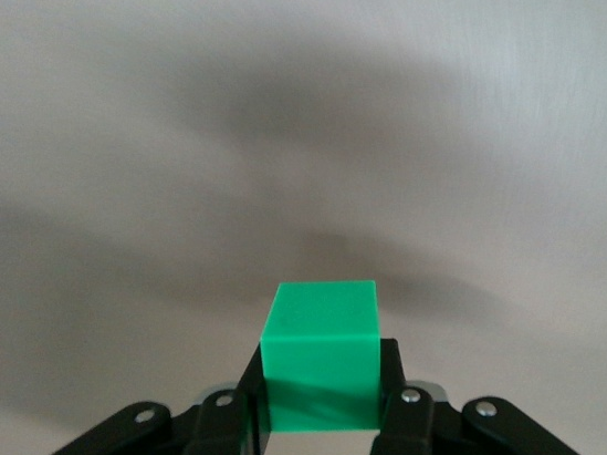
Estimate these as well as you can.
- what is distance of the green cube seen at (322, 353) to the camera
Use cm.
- 12.1 centimetres.
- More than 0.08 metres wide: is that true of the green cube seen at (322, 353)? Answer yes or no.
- No
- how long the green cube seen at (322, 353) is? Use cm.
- Roughly 4.8 centimetres.
